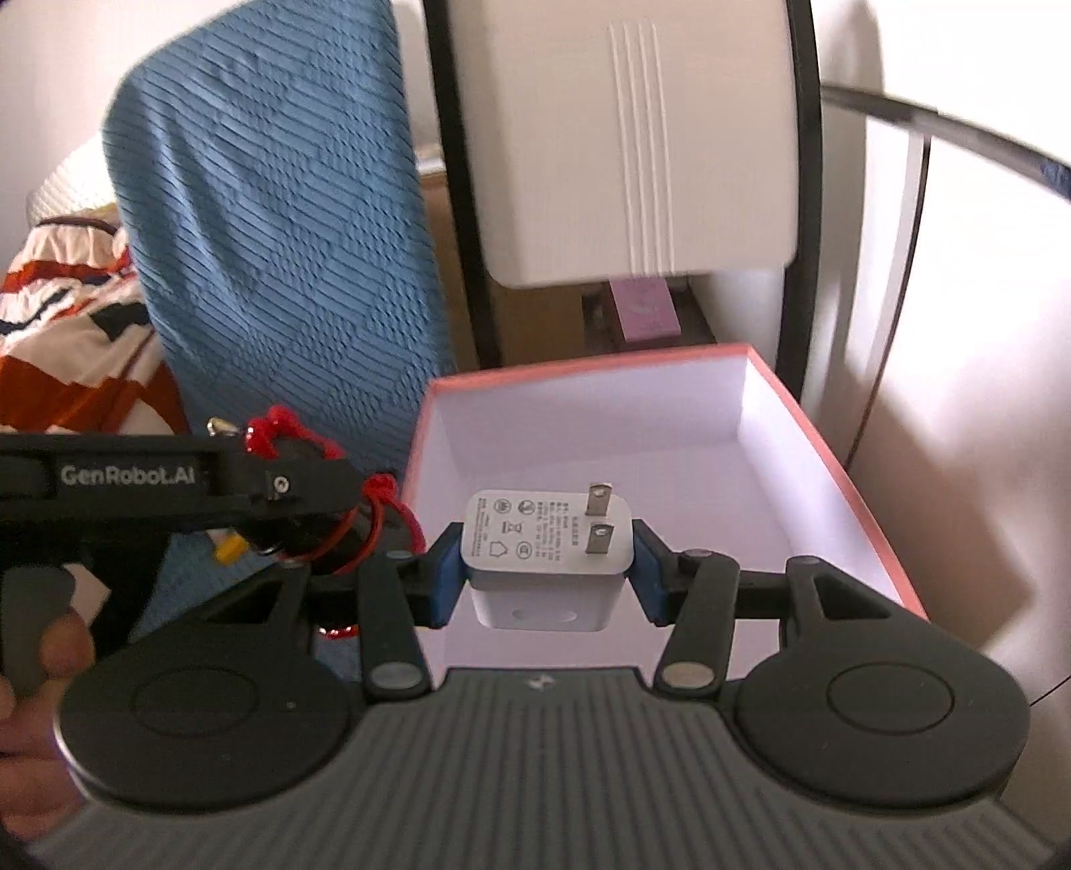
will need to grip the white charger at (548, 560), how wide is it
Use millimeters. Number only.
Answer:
40
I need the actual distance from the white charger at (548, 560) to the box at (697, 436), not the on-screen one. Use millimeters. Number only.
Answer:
376
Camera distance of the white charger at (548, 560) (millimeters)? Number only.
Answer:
112
